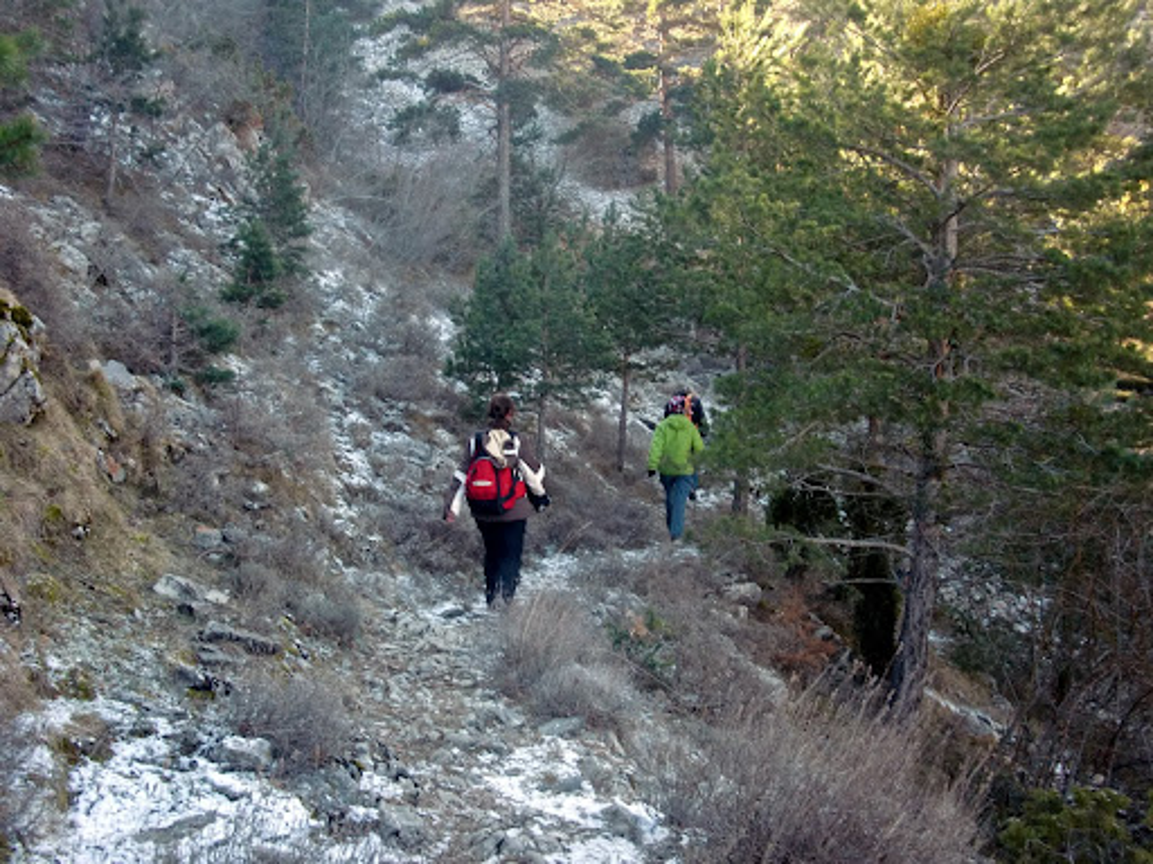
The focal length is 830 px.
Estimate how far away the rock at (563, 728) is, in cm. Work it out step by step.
Edges: (538, 729), (583, 725)
Actual size ≈ 28.3 cm
Size in pixels = √((583 - 538)² + (729 - 725)²) = 45 px
Distance from the camera = focal length · actual size / size in pixels = 830 · 28.3 / 45 = 522.0 cm
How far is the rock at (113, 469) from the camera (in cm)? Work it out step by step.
Edges: (99, 450), (123, 482)
Actual size ≈ 32.6 cm
Size in pixels = √((123 - 99)² + (482 - 450)²) = 40 px
Distance from the camera = focal length · actual size / size in pixels = 830 · 32.6 / 40 = 676.5 cm
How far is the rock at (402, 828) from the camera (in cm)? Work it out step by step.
Edges: (379, 826), (425, 826)
Actual size ≈ 20.4 cm
Size in pixels = 425 - 379 = 46 px
Distance from the camera = focal length · actual size / size in pixels = 830 · 20.4 / 46 = 368.1 cm
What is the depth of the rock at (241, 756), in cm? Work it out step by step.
Edges: (211, 751), (272, 756)
Actual size ≈ 27.9 cm
Size in pixels = √((272 - 211)² + (756 - 751)²) = 61 px
Distance from the camera = focal length · actual size / size in pixels = 830 · 27.9 / 61 = 379.6 cm
